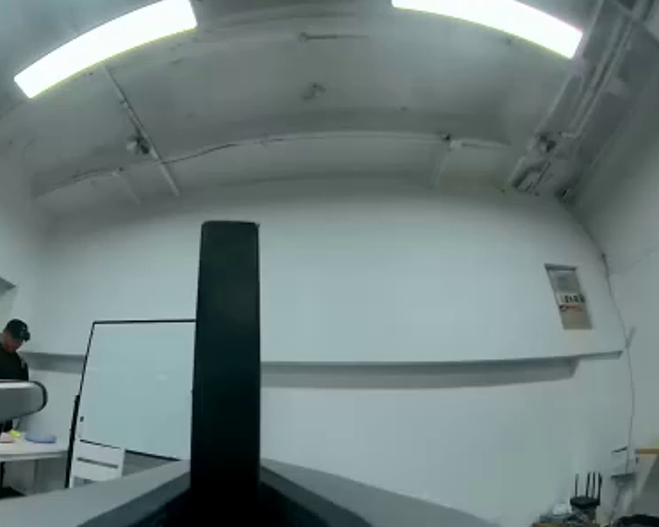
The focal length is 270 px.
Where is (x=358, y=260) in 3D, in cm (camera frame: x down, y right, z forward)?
(-1.8, 18.1, 174.0)

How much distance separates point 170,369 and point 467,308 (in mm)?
1762

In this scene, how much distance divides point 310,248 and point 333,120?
0.993 metres

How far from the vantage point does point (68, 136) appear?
5.229 ft

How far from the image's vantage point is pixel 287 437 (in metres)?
1.314

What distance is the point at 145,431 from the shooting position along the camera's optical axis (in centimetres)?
94.6

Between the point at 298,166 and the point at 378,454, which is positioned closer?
the point at 378,454

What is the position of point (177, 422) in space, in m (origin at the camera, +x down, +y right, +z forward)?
(0.772, -0.715, 1.006)

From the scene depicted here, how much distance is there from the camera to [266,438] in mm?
1289

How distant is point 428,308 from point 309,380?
82.0 centimetres

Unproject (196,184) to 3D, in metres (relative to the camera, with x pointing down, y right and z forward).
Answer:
(-0.713, -1.057, 2.096)

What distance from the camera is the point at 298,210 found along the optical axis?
190.1cm

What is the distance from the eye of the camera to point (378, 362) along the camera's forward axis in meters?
1.448

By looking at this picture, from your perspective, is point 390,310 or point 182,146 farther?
point 182,146

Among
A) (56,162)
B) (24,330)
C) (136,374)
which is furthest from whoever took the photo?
(56,162)

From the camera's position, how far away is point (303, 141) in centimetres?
200.2

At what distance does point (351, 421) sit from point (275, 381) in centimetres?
50.7

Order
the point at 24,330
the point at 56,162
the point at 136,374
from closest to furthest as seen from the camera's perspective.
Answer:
the point at 136,374 → the point at 24,330 → the point at 56,162

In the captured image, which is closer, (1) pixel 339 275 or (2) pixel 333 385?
(2) pixel 333 385

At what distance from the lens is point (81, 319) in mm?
1435

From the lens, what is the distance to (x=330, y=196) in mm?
1982

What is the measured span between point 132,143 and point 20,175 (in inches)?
63.99

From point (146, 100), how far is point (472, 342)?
2713 mm
